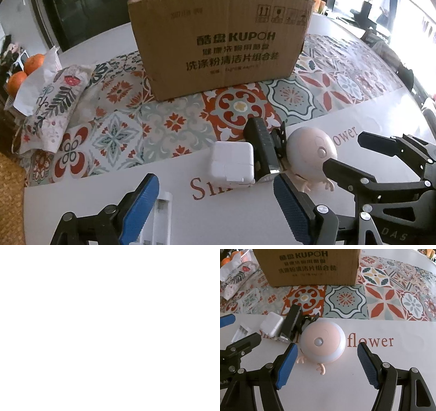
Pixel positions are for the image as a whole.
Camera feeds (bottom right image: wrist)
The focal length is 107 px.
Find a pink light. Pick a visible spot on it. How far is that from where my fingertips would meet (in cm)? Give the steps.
Where the fingertips would meet: at (328, 345), depth ~ 12.9 cm
Pink light: at (324, 341), depth ~ 14.4 cm
Forward = object depth - fingertip depth = 14.4 - 12.9 = 1.5 cm
Right of the fingertips ~ -0.5 cm
Down from the fingertips ~ -0.3 cm
Straight-line distance = sqrt(forward**2 + right**2 + down**2) = sqrt(1.5**2 + (-0.5)**2 + (-0.3)**2) = 1.6 cm
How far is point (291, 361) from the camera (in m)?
0.093
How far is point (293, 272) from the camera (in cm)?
21.8
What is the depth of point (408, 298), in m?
0.216
